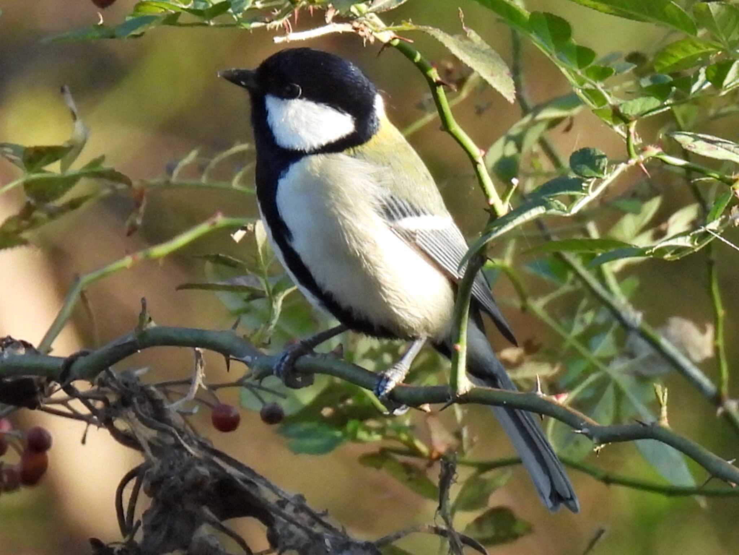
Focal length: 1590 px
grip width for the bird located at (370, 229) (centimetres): 4
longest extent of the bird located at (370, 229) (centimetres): 14
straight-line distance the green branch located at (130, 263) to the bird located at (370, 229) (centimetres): 6
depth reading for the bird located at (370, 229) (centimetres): 40
